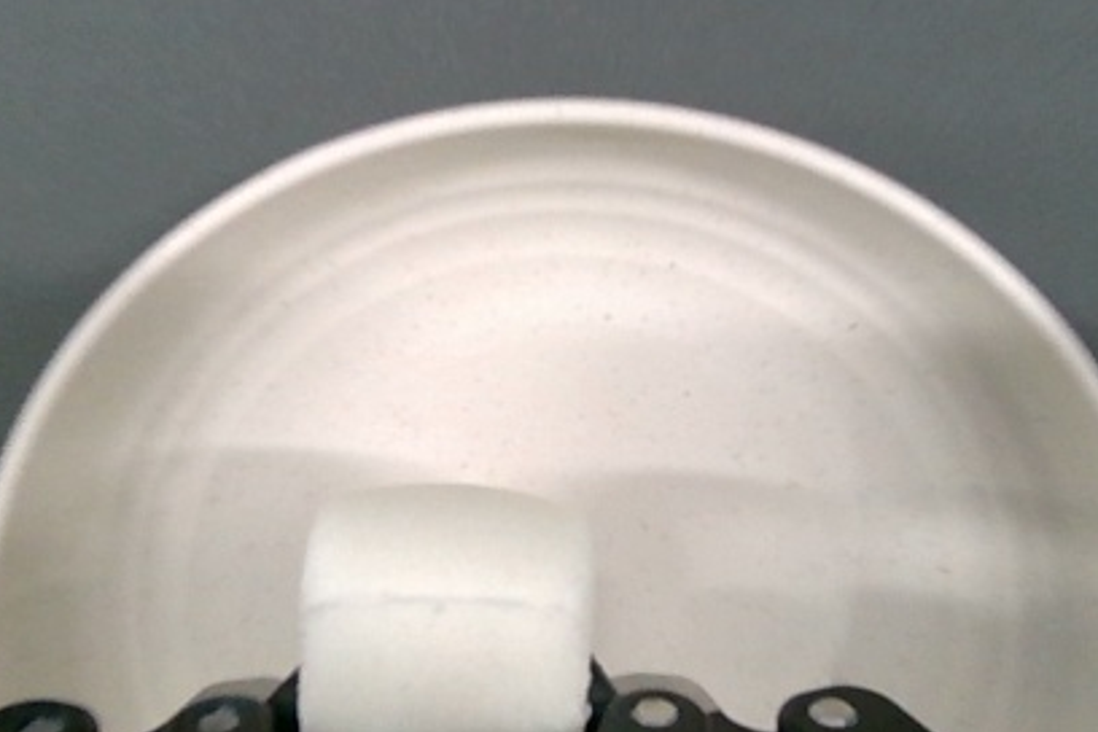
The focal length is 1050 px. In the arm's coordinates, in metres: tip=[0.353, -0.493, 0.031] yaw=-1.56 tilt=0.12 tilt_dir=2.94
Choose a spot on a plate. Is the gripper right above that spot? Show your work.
Plate: pixel (849, 464)
Where the gripper would land: (465, 680)
Error right in the picture ≈ 0.067 m
Error up in the picture ≈ 0.023 m
Picture right, in the arm's axes = (cos(yaw), sin(yaw)) = (cos(-1.56), sin(-1.56)) = (0.011, -1.000)
Picture up, in the arm's axes = (-sin(yaw), cos(yaw)) = (1.000, 0.011)
Move = error right × picture right + error up × picture up = 0.067 × (0.011, -1.000) + 0.023 × (1.000, 0.011) = (0.024, -0.067) m
New position = tip + move = (0.353, -0.493) + (0.024, -0.067) = (0.377, -0.560) m
Length of the move = √(0.024² + (-0.067)²) = 0.071 m
Lined up (within 0.02 m)? 0.071 ≥ 0.02, so no
